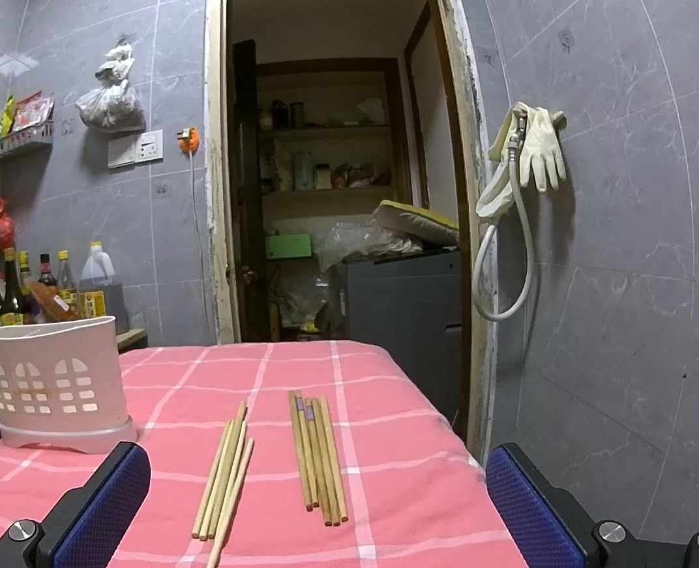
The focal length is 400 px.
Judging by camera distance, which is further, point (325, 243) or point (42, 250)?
point (325, 243)

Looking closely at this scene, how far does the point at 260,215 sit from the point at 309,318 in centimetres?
71.5

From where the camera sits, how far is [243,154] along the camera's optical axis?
68.70 inches

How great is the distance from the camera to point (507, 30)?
3.048 ft

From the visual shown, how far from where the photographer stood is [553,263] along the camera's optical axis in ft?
2.97

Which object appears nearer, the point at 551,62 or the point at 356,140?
the point at 551,62

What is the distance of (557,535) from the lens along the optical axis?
0.07m

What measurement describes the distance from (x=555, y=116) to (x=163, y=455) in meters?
0.97

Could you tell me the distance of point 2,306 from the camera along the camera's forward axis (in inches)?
29.46

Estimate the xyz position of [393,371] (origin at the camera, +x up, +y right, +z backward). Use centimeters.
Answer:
(-11.7, 6.0, -53.2)

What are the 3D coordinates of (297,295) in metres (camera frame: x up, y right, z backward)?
(-0.062, -0.300, -2.293)

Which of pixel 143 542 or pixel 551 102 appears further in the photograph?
pixel 551 102

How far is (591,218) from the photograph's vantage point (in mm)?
738

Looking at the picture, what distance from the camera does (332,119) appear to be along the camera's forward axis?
2277mm

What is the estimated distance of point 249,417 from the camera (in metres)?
0.40

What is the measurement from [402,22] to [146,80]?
1.58 m

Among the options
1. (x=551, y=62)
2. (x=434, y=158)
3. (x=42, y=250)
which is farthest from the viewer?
(x=434, y=158)

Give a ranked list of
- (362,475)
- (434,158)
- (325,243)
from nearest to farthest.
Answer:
(362,475)
(325,243)
(434,158)

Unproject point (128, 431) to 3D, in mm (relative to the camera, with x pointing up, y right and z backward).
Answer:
(-145, -222, -339)

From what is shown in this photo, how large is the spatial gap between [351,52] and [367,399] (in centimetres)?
229.4

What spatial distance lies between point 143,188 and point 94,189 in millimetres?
159

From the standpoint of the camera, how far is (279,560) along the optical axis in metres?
0.19

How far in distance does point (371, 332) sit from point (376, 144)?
1.36 meters
